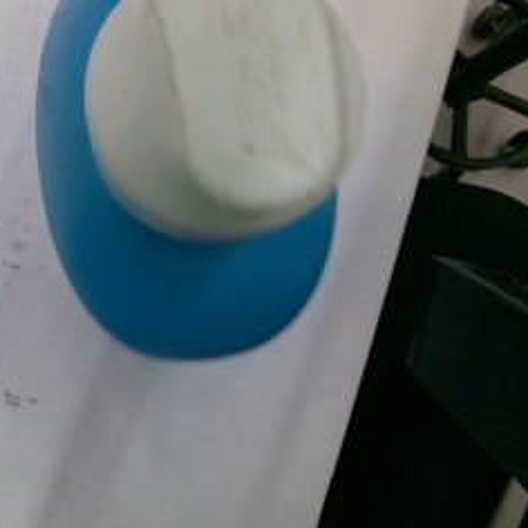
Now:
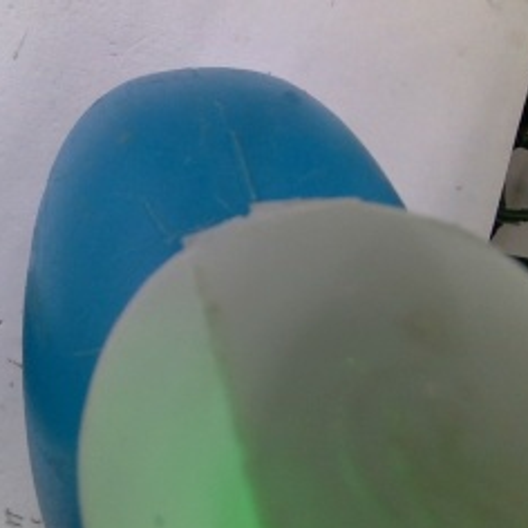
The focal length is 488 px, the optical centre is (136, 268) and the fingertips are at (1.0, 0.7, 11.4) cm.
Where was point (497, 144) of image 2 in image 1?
[435, 69]
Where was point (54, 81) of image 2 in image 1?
[37, 9]
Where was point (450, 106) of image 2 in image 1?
[396, 34]
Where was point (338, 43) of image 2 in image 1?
out of view
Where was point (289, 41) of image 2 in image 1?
out of view
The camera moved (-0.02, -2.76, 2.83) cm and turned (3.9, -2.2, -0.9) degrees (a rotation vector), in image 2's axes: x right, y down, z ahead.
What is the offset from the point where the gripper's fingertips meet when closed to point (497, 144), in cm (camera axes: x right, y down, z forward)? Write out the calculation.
Match in image 1: (435, 69)
Lens distortion: small
Without the rotation = (435, 69) rotated by (-3.9, 2.2, 0.9) degrees = (456, 107)
Parallax in x = 456 − 497 = -41 px
Pixels from centre = 456 − 136 = 320 px
Depth = (focal length × move right − pixels from centre × move ahead) ÷ parallax = (488 × (-0.02) − 320 × 2.83) ÷ (-41) = (-9.76 − 905.6) ÷ (-41) = -915.36 ÷ (-41) = 22.3 cm
Right of the camera ≈ 16.7 cm
Down from the camera ≈ -5.8 cm
From the fingertips = (right, down, depth) − fingertips = (16.7, -5.8, 22.3) − (1.0, 0.7, 11.4) = (15.7, -6.5, 10.9) cm
Would closing now pinch that exact spot? no
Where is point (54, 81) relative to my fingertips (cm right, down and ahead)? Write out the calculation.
Match in image 1: (37, 9)
Lens distortion: small
Without the rotation = (37, 9) rotated by (-3.9, 2.2, 0.9) degrees = (63, 50)
Parallax in y = 50 − 81 = -31 px
Pixels from centre = 50 − 268 = -218 px
Depth = (focal length × move down − pixels from centre × move ahead) ÷ parallax = (488 × (-2.76) − (-218) × 2.83) ÷ (-31) = (-1346.88 − (-616.94)) ÷ (-31) = -729.94 ÷ (-31) = 23.5 cm
Right of the camera = (x − centre x) × depth ÷ focal length = (54 − 136) × 23.5 ÷ 488 = -3.9 cm
Down from the camera = (y − centre y) × depth ÷ focal length = (81 − 268) × 23.5 ÷ 488 = -9.0 cm
From the fingertips = (right, down, depth) − fingertips = (-3.9, -9.0, 23.5) − (1.0, 0.7, 11.4) = (-4.9, -9.7, 12.1) cm
Would closing now pinch that exact spot? no
